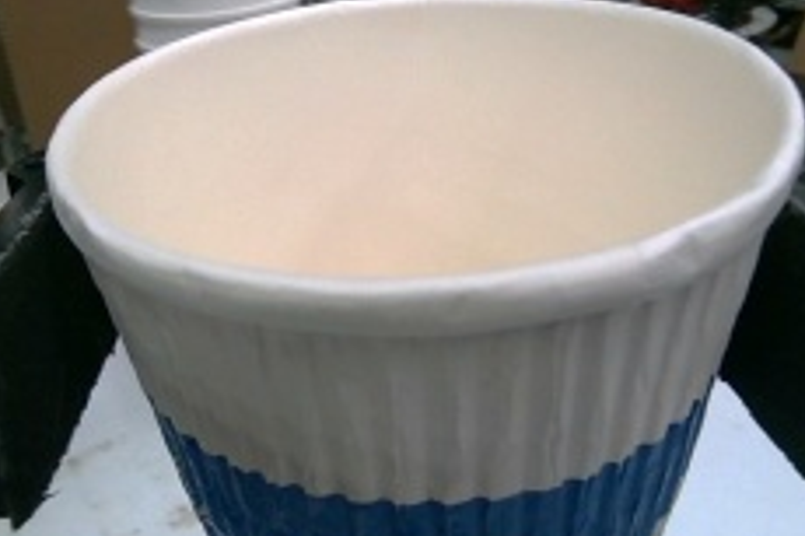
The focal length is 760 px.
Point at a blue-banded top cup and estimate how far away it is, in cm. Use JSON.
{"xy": [414, 201], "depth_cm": 11.4}
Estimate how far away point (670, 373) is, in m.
0.062
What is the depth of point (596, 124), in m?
0.100
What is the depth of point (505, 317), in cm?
5.2
